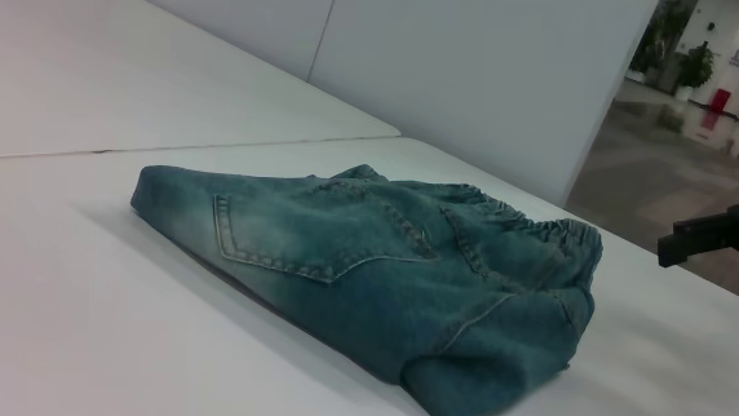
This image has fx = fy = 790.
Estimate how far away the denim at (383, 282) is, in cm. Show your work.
Real size ≈ 29.1 cm
Opposite edges: (134, 198), (576, 347)
Size in the image = √((576 − 134)² + (347 − 198)²) = 466 px
Distance from the camera = focal length × real size ÷ size in the image = 790 × 29.1 ÷ 466 = 49.3 cm
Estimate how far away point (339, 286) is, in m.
0.425
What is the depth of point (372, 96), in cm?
105.1
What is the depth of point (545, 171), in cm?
93.9
